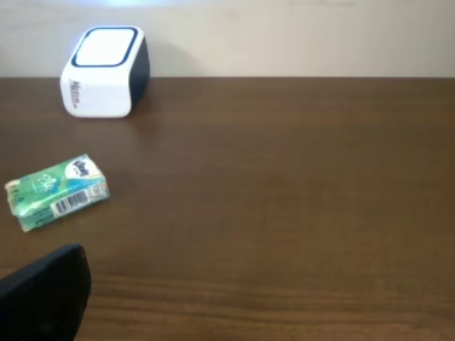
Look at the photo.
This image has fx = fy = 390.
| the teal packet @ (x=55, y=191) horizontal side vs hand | Left. |
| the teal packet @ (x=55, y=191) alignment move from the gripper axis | Left by 0.198 meters, down by 0.127 meters. |
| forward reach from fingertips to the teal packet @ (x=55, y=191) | 0.213 meters. |
